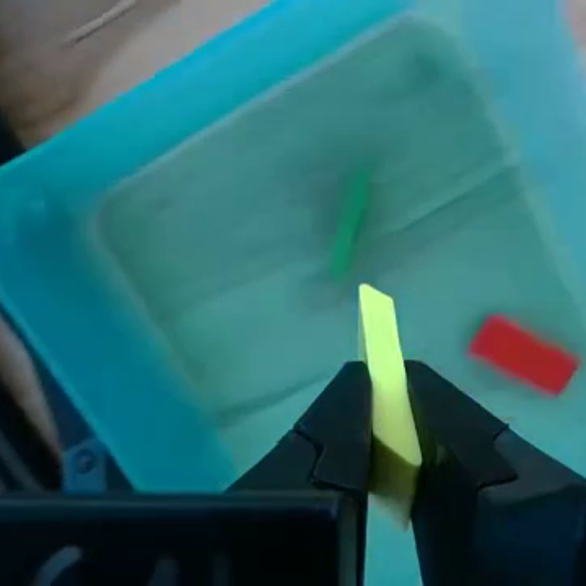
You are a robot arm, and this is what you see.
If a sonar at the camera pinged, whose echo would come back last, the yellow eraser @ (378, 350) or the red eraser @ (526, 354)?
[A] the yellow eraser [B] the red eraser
B

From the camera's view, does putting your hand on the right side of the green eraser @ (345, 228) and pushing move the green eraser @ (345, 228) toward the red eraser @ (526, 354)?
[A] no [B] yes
A

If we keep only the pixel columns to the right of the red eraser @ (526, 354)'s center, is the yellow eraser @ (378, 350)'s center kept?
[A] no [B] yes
A

